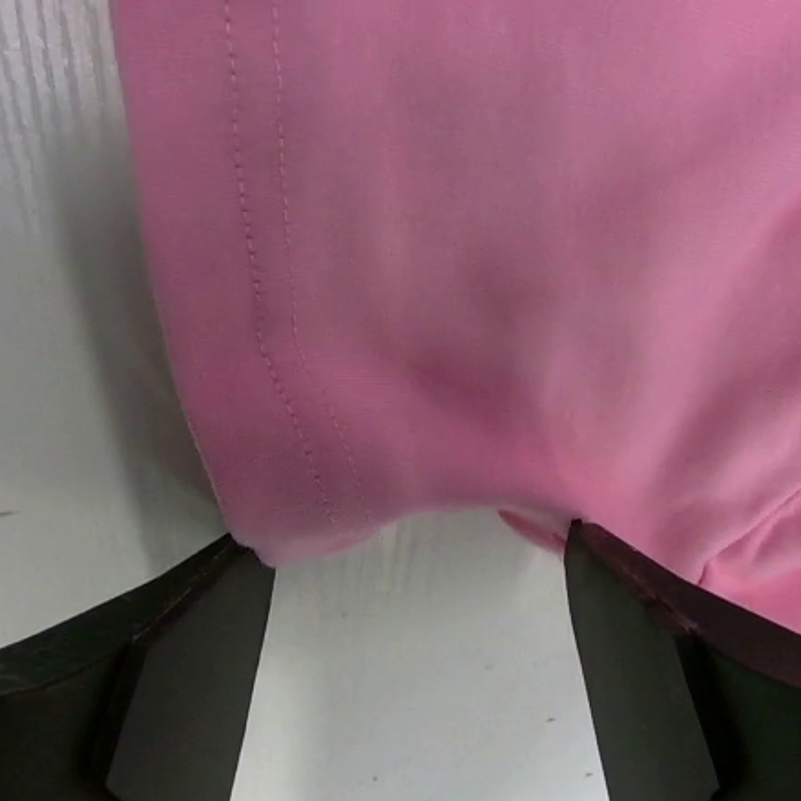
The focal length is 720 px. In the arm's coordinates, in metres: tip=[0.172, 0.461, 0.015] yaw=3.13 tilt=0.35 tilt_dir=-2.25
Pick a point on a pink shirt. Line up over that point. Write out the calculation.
Pink shirt: pixel (568, 238)
Going straight down, the gripper lands at: (410, 520)
Offset right in the picture ≈ 0.030 m
Offset up in the picture ≈ 0.058 m
Picture right, in the arm's axes = (cos(yaw), sin(yaw)) = (cos(3.13), sin(3.13)) = (-1.000, 0.012)
Picture up, in the arm's axes = (-sin(yaw), cos(yaw)) = (-0.012, -1.000)
Move = offset right * picture right + offset up * picture up = 0.030 * (-1.000, 0.012) + 0.058 * (-0.012, -1.000) = (-0.031, -0.058) m
Target = tip + move = (0.172, 0.461) + (-0.031, -0.058) = (0.141, 0.403) m
Distance to move = sqrt((-0.031)^2 + (-0.058)^2) = 0.066 m
Lined up before moving (within 0.02 m)? 0.066 >= 0.02, so no
